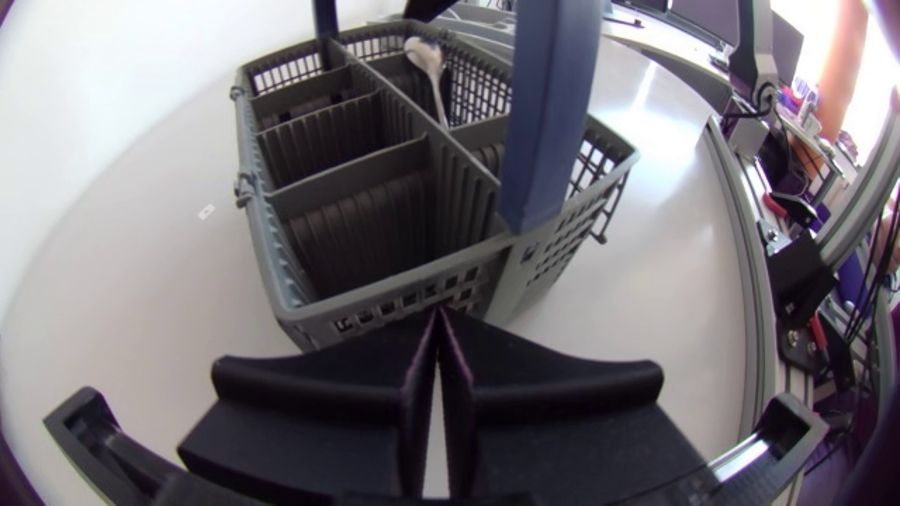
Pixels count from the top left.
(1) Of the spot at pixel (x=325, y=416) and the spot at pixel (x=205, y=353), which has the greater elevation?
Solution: The spot at pixel (x=325, y=416) is higher.
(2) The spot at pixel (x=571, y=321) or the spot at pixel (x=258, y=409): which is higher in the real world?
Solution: The spot at pixel (x=258, y=409) is higher.
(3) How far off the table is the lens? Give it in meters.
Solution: The camera is at 0.185 meters.
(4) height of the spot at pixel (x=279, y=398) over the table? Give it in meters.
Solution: Its height is 0.141 meters.
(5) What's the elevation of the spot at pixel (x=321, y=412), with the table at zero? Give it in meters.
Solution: Its height is 0.138 meters.
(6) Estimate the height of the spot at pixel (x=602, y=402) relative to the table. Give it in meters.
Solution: It's 0.140 meters up.
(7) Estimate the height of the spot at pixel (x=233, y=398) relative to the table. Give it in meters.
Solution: It's 0.139 meters up.
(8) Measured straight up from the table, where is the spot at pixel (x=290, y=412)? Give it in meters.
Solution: Its height is 0.138 meters.
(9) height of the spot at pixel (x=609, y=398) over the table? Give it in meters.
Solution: Its height is 0.140 meters.
